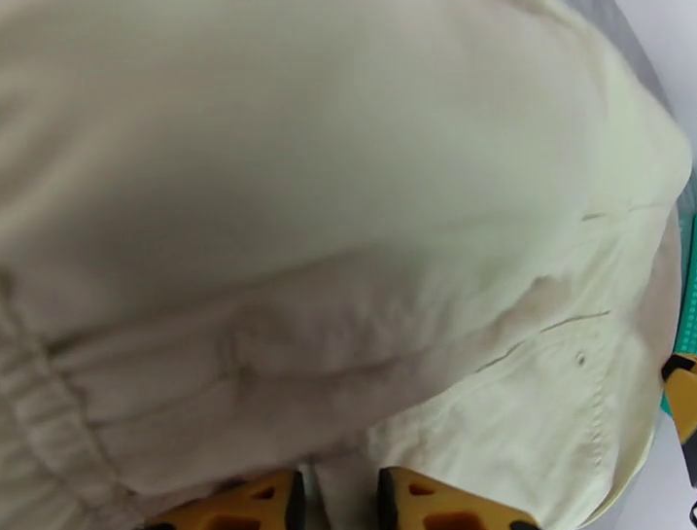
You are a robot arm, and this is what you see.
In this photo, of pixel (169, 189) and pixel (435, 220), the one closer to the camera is pixel (169, 189).
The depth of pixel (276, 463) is 8.3 cm.
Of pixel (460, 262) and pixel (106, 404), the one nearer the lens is pixel (106, 404).
